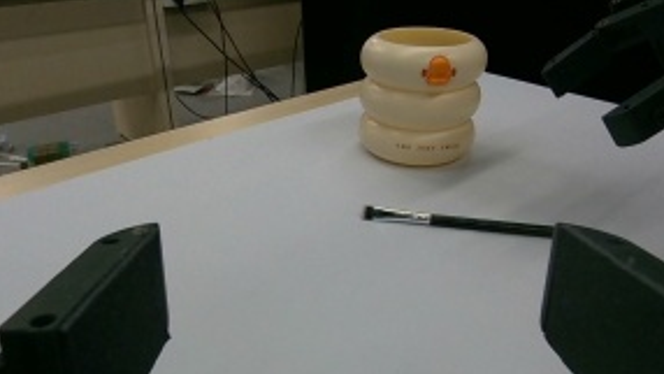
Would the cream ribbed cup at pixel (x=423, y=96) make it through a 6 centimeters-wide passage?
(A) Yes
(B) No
(B) No
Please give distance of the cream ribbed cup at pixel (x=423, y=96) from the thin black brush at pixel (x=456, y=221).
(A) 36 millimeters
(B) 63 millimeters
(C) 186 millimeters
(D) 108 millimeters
(D) 108 millimeters
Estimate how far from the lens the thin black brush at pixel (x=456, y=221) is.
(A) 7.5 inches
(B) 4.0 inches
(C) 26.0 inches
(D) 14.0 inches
(D) 14.0 inches
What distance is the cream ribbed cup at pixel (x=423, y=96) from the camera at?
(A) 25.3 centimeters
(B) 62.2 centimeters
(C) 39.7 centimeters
(C) 39.7 centimeters
